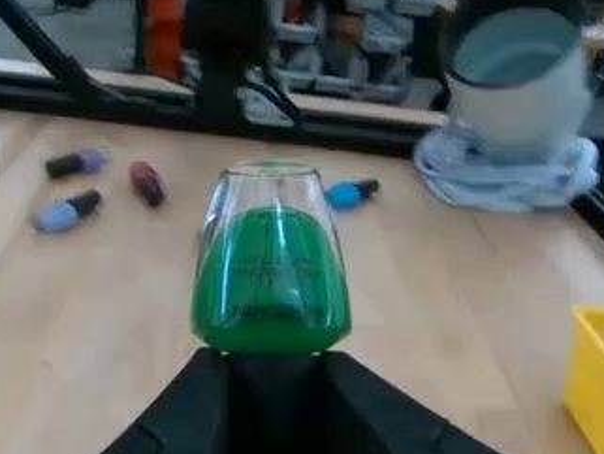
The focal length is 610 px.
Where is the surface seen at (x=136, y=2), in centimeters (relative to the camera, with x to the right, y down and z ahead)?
(-70.4, -94.4, 255.7)

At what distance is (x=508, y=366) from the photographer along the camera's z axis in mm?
399

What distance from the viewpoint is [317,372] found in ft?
0.316

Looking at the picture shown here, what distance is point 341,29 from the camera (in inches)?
91.80

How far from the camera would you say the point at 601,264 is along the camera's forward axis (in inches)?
21.66

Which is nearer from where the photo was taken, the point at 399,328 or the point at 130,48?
the point at 399,328

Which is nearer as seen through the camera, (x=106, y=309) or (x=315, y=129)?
(x=106, y=309)

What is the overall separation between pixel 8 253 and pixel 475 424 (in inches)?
12.55

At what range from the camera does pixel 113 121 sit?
0.656m

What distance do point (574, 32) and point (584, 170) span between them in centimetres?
12.7

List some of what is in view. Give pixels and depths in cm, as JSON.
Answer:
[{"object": "green nail polish bottle", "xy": [273, 279], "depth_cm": 9.3}]

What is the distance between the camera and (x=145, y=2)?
2544 mm

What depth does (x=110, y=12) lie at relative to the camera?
2714 millimetres

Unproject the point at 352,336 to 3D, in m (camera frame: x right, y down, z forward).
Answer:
(0.031, 0.070, 0.396)

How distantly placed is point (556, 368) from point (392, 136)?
356 mm

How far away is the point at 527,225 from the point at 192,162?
31.6cm

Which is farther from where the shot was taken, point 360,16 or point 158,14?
point 158,14

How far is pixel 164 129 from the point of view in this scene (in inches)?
26.13
